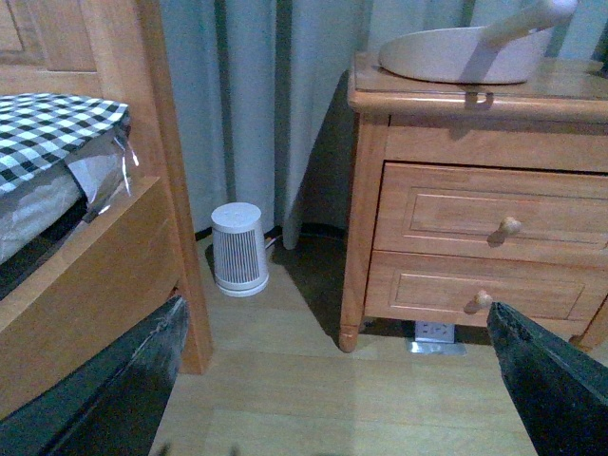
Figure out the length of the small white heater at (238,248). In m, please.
0.228 meters
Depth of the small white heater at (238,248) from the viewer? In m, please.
0.858 meters
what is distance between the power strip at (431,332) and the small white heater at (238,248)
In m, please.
0.456 meters
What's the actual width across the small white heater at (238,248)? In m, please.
0.121 meters
